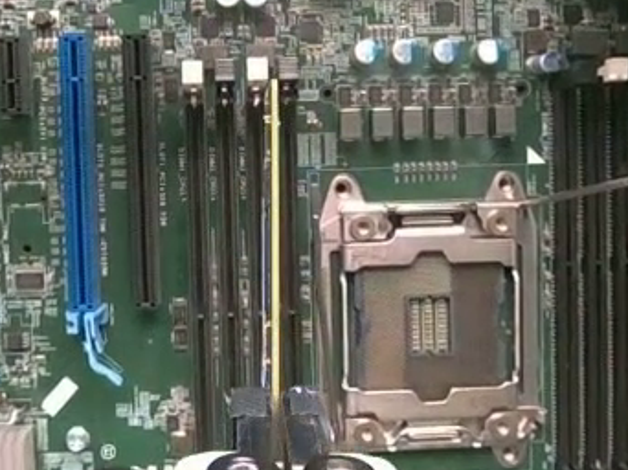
Please tell me the depth of the processor socket as seen from the camera.
Approximately 9.6 inches.
Not the length, the width: how wide is the processor socket?
Approximately 3.0 inches.
